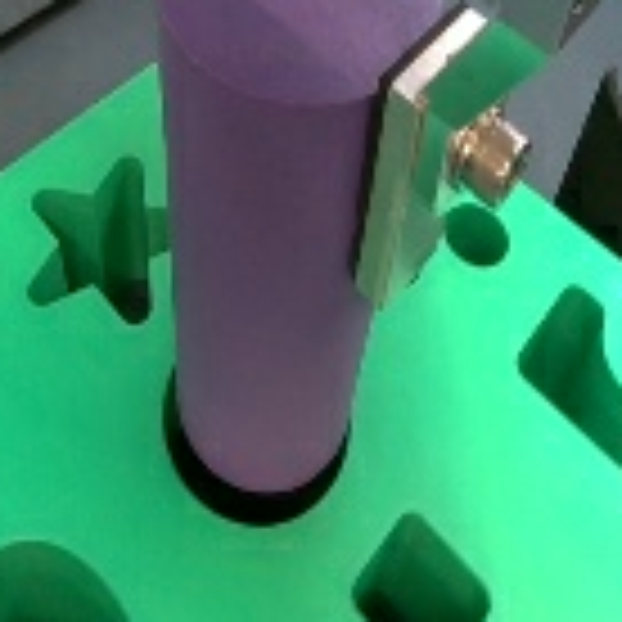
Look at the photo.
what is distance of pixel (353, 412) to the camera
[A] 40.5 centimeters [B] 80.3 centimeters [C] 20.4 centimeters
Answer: [C] 20.4 centimeters
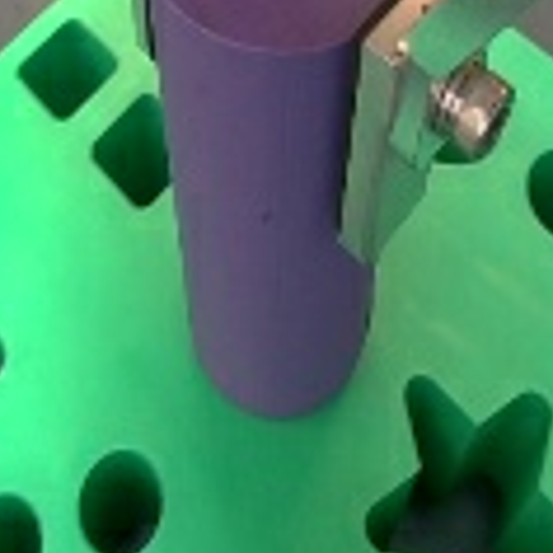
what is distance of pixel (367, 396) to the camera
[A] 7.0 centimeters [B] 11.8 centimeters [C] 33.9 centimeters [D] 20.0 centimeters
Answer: [D] 20.0 centimeters
